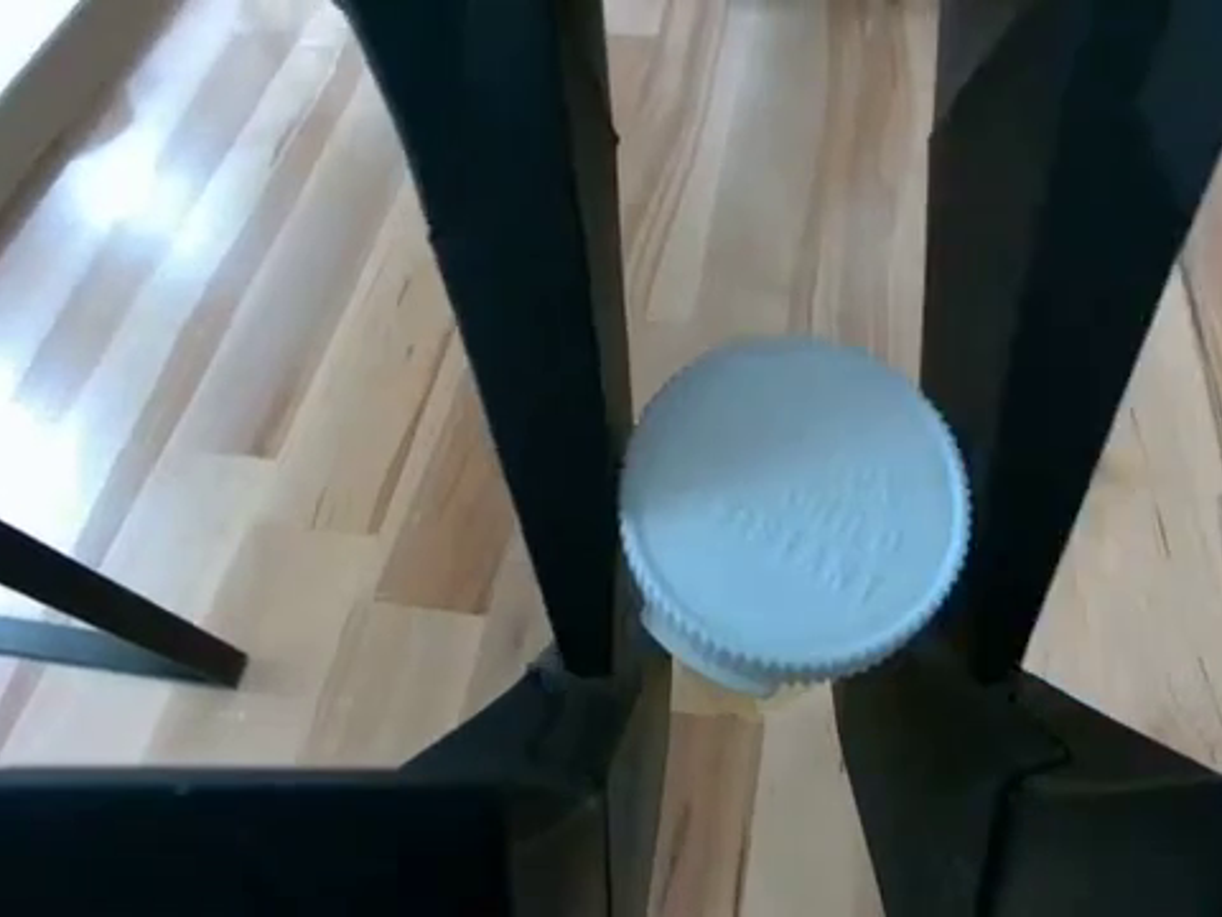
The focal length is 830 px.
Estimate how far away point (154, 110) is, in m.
0.383
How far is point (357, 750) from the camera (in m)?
0.236
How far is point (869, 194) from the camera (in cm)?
32.9
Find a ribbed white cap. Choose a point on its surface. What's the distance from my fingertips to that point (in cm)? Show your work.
Where the fingertips would meet: pixel (764, 610), depth ≈ 11.0 cm
Ribbed white cap: pixel (795, 518), depth ≈ 6.6 cm
Forward = object depth - fingertip depth = 6.6 - 11.0 = -4.4 cm
Right of the fingertips ≈ -0.2 cm
Down from the fingertips ≈ -1.5 cm
Distance = √(forward² + right² + down²) = √((-4.4)² + (-0.2)² + (-1.5)²) = 4.7 cm
